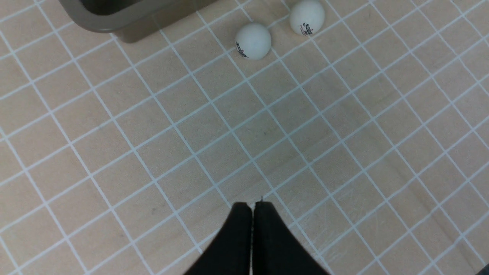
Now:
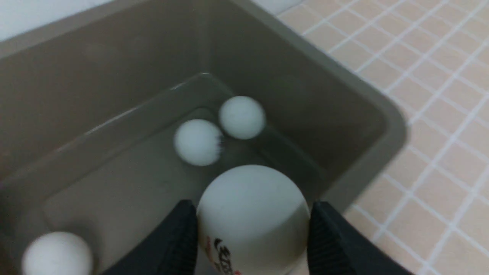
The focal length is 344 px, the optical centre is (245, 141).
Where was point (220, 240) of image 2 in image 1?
moved
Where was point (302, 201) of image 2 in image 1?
on the gripper
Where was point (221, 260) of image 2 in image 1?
moved
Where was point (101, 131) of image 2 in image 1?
out of view
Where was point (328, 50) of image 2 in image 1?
out of view
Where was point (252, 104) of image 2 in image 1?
out of view
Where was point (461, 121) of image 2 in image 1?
out of view
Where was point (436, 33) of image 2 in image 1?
out of view
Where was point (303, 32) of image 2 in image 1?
out of view
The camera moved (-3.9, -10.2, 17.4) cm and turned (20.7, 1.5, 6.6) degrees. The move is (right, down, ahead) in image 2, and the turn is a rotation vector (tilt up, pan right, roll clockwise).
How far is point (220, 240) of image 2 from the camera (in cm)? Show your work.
In image 1: it moved, so can't triangulate
Depth ~ 11.6 cm
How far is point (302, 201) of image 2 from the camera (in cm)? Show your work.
In image 1: it moves with the camera, so can't triangulate
Depth ~ 12.5 cm
